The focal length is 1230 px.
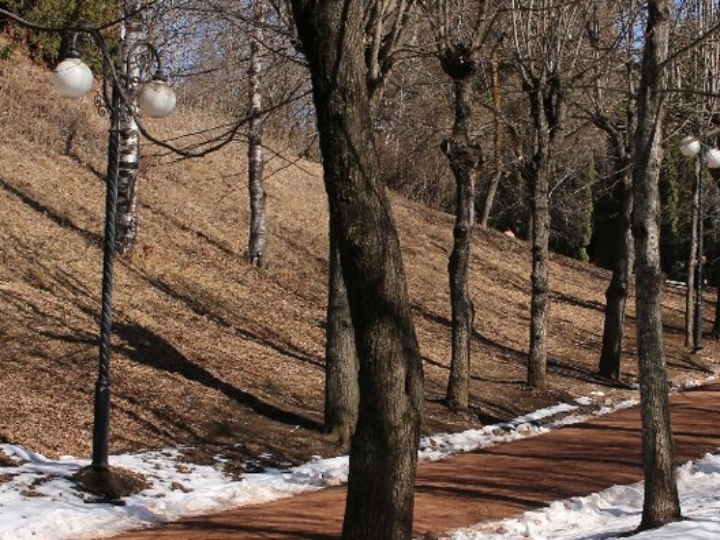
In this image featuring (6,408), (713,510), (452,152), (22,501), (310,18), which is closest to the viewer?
(310,18)

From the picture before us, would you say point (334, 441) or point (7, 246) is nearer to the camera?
point (334, 441)

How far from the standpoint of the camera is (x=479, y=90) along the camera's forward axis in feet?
75.8

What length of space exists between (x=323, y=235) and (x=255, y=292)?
6877 millimetres

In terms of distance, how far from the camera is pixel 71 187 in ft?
82.2

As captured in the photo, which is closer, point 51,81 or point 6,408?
point 6,408

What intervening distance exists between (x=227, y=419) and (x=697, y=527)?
831 cm

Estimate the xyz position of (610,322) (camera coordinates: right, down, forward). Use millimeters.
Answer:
(5002, 1047, 24135)

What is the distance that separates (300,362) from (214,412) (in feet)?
12.6

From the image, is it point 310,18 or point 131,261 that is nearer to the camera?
point 310,18

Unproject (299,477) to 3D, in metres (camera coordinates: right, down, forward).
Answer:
(-0.68, 2.38, 14.10)

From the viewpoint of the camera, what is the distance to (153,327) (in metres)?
19.2

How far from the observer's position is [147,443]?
14.6 metres

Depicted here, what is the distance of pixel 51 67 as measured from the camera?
3225 cm

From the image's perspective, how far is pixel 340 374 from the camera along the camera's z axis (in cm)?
1597

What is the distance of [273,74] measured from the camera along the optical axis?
90.4 ft

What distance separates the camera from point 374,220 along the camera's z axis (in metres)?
6.96

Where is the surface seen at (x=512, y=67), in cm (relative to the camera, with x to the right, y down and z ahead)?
(271, -360, 2173)

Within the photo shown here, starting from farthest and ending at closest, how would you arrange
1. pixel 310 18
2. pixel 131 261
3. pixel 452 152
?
pixel 131 261, pixel 452 152, pixel 310 18

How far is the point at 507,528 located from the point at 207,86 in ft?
99.0

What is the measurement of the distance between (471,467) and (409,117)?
2879 centimetres

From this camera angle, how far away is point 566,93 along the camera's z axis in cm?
2155

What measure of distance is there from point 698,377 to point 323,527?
50.6ft
